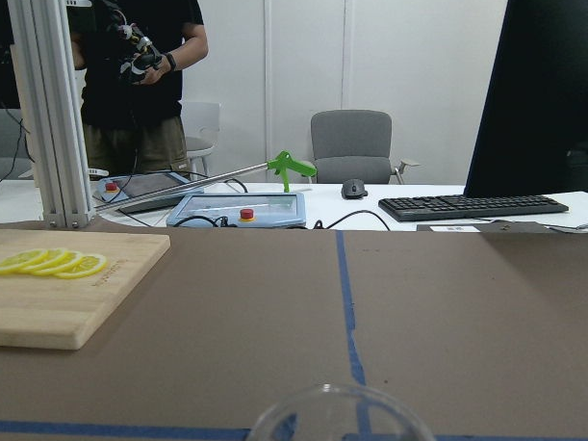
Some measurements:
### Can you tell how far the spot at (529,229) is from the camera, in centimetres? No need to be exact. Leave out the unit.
77

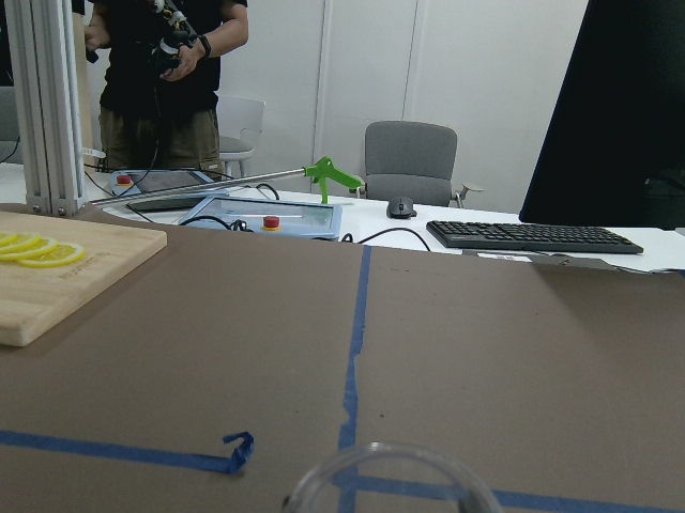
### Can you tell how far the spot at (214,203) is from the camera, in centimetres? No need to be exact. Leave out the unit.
104

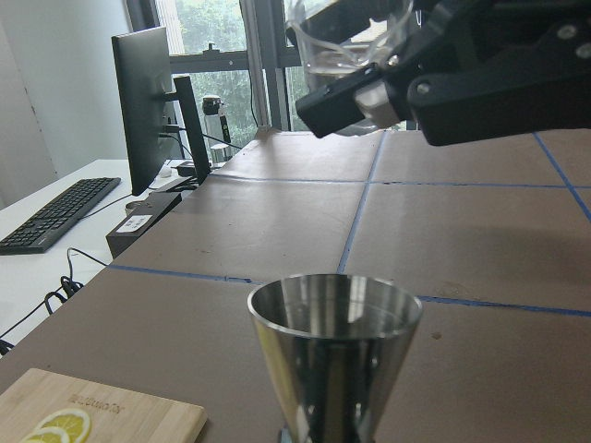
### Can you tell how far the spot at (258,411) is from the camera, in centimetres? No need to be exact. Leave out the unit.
45

